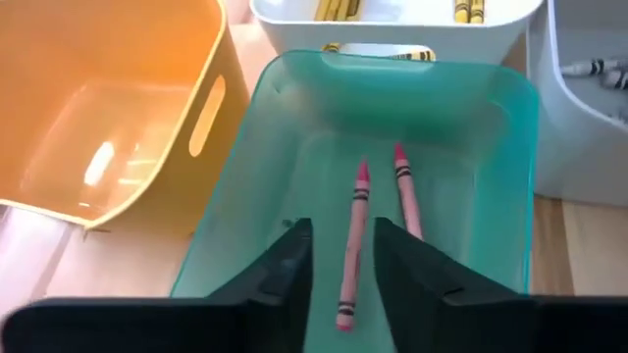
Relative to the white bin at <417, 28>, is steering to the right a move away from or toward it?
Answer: toward
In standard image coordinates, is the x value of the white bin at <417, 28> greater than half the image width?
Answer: yes
